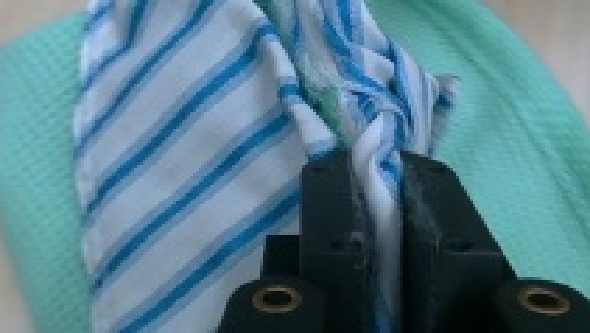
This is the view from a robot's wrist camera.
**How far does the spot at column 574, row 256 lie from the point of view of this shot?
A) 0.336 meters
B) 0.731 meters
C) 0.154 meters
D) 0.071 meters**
C

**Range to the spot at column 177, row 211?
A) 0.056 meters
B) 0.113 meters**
B

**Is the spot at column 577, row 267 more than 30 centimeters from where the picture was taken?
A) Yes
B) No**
B

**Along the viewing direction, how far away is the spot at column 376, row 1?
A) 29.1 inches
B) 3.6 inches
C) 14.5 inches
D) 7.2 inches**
D

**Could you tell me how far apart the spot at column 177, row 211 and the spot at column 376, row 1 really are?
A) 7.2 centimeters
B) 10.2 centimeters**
B

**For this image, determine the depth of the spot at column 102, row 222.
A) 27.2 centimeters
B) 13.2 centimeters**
B

